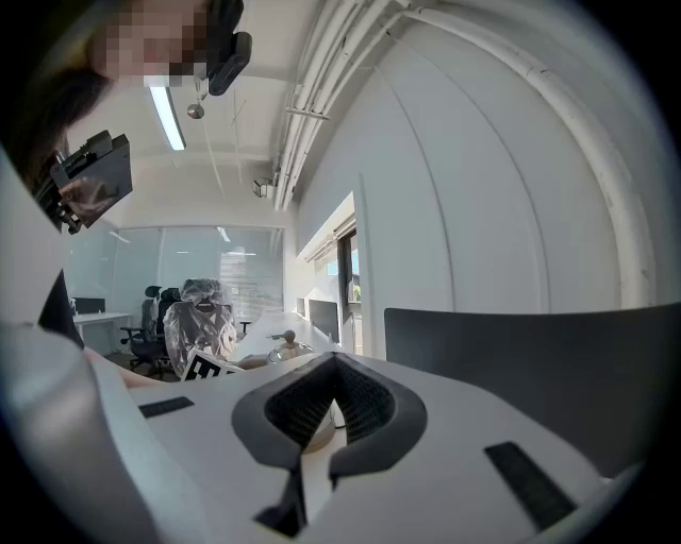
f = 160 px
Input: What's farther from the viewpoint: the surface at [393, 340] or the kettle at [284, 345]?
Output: In terms of distance to the camera, between the surface at [393, 340] and the kettle at [284, 345] the larger belongs to the surface at [393, 340].
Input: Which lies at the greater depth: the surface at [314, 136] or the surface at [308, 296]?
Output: When the surface at [314, 136] and the surface at [308, 296] are compared by camera distance, the farther is the surface at [308, 296].
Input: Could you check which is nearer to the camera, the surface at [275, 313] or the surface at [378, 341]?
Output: Out of the surface at [275, 313] and the surface at [378, 341], closest to the camera is the surface at [378, 341].
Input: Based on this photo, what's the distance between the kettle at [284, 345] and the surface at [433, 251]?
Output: Measured in 3D, the distance from the kettle at [284, 345] to the surface at [433, 251] is 59.6 centimeters.
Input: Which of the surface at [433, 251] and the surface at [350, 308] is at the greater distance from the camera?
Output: Depth comparison of the surface at [433, 251] and the surface at [350, 308]: the farther is the surface at [350, 308].
